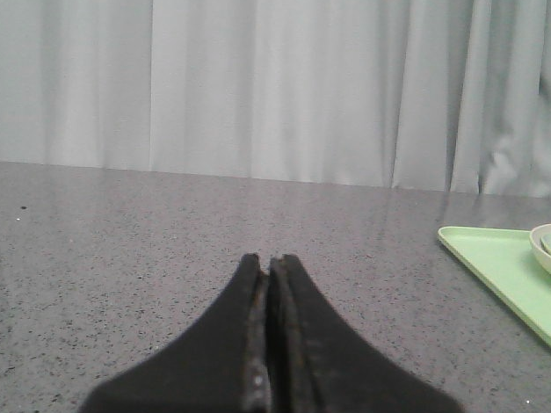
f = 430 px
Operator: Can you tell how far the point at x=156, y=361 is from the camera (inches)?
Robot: The camera is 2.7 in from the point at x=156, y=361.
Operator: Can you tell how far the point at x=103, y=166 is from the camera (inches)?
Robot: The camera is 30.3 in from the point at x=103, y=166.
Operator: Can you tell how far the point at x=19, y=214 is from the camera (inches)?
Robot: The camera is 20.3 in from the point at x=19, y=214.
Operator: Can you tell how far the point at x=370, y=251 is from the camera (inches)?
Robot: The camera is 18.7 in from the point at x=370, y=251.
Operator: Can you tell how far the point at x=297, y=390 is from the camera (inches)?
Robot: The camera is 2.9 in from the point at x=297, y=390.
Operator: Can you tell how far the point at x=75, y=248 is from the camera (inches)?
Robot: The camera is 17.1 in from the point at x=75, y=248.
